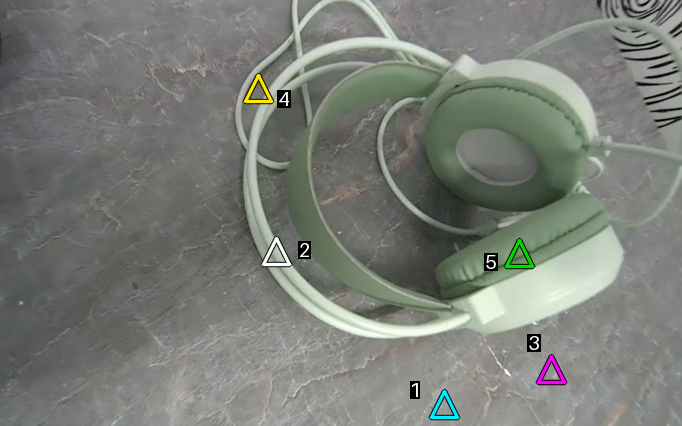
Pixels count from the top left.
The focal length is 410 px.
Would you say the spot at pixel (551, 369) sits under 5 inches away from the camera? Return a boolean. False
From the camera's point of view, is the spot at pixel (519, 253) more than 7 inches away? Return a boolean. True
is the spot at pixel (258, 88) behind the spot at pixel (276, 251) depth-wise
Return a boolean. True
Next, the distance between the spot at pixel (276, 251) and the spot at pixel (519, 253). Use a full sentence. The vector from the spot at pixel (276, 251) to the spot at pixel (519, 253) has a length of 5.1 inches.
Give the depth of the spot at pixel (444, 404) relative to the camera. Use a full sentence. Judging by eye, the spot at pixel (444, 404) is 10.8 inches from the camera.
